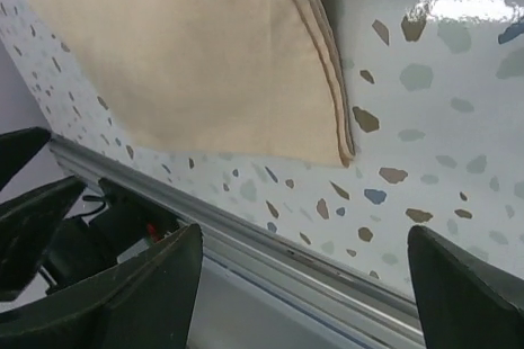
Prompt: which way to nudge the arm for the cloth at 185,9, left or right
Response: left

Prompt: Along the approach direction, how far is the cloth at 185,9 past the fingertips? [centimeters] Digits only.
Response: 12.6

